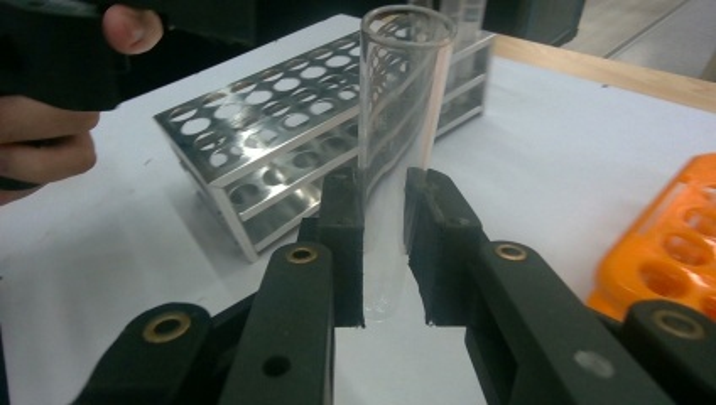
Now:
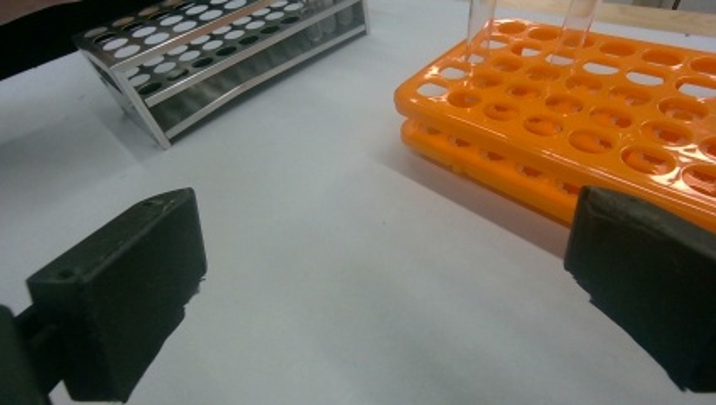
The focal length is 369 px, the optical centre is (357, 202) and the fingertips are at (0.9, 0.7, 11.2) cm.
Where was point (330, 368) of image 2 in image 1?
out of view
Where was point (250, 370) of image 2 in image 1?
out of view
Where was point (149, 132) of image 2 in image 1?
[235, 240]
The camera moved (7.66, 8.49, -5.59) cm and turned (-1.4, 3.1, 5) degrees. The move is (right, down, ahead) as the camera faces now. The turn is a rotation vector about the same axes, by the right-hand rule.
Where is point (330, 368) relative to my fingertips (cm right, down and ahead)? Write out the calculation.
Match in image 1: out of view, so can't triangulate
Depth by eye ≈ 16.2 cm
Right of the camera = (x − centre x) × depth / focal length = (330 − 357) × 16.2 / 369 = -1.2 cm
Down from the camera = (y − centre y) × depth / focal length = (368 − 202) × 16.2 / 369 = 7.3 cm
Offset = (right, down, depth) − fingertips = (-1.2, 7.3, 16.2) − (0.9, 0.7, 11.2) = (-2.1, 6.6, 5.0) cm
If I closed now, would that point be between the fingertips? no
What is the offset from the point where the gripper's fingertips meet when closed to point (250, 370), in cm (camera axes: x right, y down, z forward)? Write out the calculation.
Match in image 1: out of view, so can't triangulate
Depth by eye ≈ 16.7 cm
Right of the camera = (x − centre x) × depth / focal length = (250 − 357) × 16.7 / 369 = -4.8 cm
Down from the camera = (y − centre y) × depth / focal length = (370 − 202) × 16.7 / 369 = 7.6 cm
Offset = (right, down, depth) − fingertips = (-4.8, 7.6, 16.7) − (0.9, 0.7, 11.2) = (-5.7, 6.9, 5.5) cm
If I closed now, would that point be between the fingertips? no
